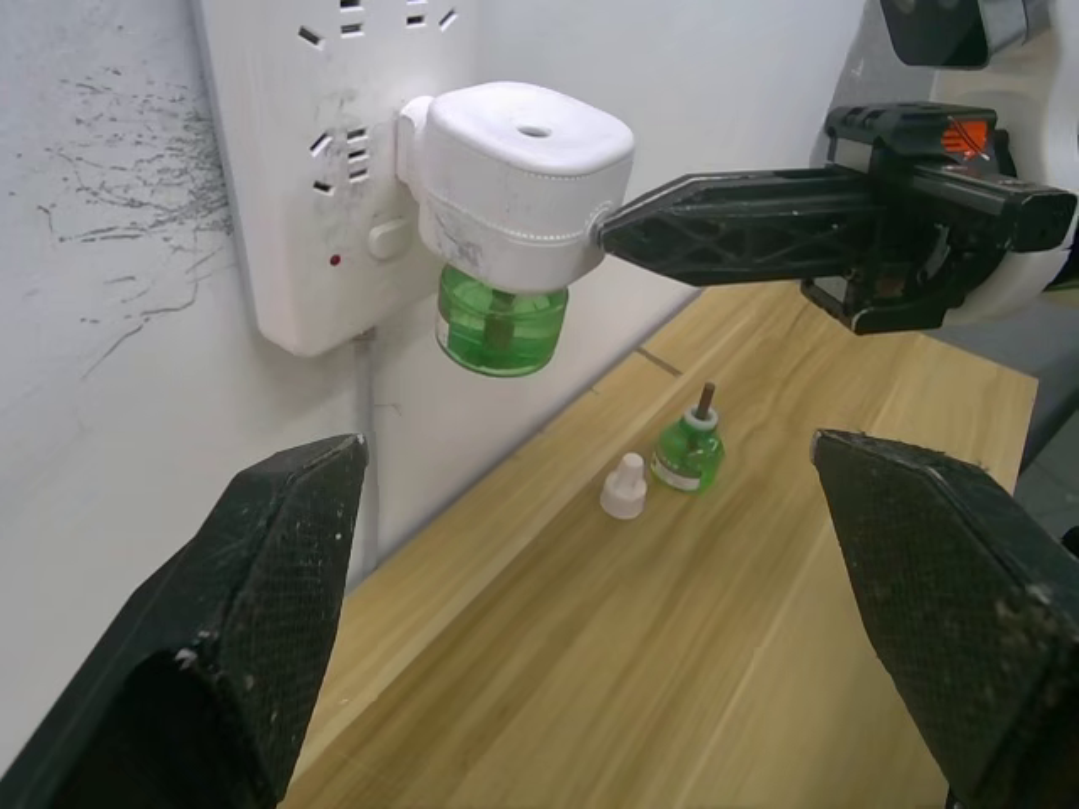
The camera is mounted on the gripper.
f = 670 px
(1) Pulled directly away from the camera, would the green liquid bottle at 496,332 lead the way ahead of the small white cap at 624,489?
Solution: no
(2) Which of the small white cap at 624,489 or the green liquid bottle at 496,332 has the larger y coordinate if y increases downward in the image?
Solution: the small white cap
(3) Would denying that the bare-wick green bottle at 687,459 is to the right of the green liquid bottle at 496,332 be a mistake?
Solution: yes
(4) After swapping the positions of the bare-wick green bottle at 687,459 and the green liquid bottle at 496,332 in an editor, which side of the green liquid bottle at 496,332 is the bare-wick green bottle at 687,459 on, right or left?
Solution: left
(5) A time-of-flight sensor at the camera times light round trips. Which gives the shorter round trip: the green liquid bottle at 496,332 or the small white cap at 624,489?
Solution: the green liquid bottle
